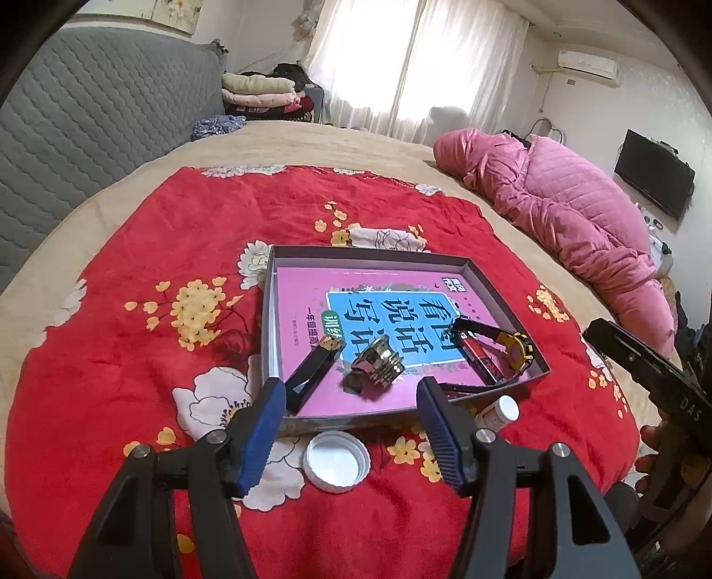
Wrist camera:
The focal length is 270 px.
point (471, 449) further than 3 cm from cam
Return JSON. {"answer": true}
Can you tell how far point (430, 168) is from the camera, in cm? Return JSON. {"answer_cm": 103.0}
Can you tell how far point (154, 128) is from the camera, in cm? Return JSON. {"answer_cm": 62.0}
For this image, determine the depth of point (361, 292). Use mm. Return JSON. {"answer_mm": 337}
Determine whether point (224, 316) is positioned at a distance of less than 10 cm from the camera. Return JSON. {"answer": false}
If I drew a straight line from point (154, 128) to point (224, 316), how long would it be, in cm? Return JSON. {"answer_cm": 95.8}
